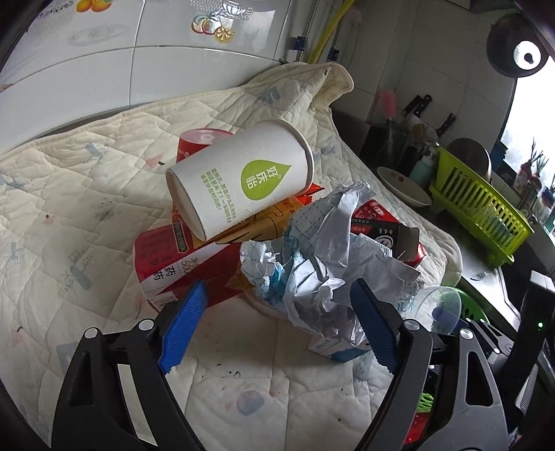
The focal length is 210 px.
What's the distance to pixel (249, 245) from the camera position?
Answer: About 109 millimetres.
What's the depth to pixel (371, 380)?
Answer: Somewhere near 149 millimetres.
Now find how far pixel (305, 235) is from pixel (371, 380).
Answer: Somewhere around 157 millimetres.
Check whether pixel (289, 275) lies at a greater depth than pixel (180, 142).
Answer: nope
